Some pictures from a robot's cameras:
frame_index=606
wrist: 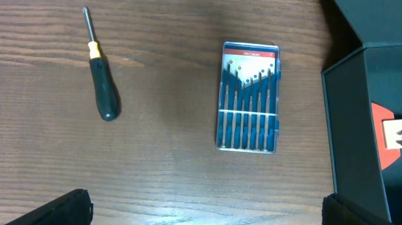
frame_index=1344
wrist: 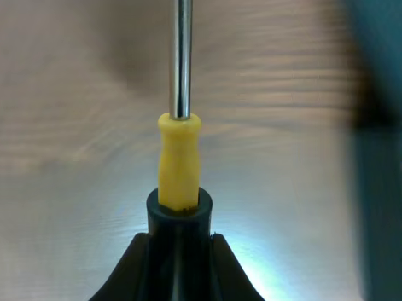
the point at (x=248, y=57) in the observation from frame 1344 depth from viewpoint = 27.0 cm
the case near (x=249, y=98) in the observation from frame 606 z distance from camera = 28.8 cm
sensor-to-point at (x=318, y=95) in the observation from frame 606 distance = 29.6 cm
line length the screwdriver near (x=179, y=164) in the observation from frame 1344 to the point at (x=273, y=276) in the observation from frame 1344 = 25.6 cm
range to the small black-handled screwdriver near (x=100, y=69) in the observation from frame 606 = 28.4 cm
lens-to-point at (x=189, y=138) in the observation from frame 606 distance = 28.8 cm
